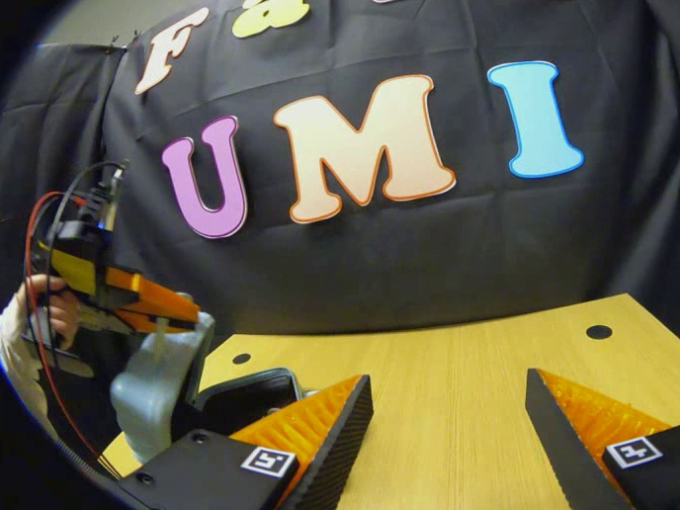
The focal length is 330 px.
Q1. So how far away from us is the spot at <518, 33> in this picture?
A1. Approx. 48.8 cm

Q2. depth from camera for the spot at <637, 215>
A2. Approx. 48.3 cm

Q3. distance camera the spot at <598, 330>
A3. Approx. 48.0 cm

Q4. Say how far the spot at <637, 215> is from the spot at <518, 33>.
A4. Approx. 59.7 cm

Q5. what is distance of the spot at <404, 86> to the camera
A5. Approx. 60.0 cm

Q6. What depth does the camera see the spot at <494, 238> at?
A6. Approx. 60.8 cm

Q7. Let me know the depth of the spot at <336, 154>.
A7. Approx. 66.4 cm

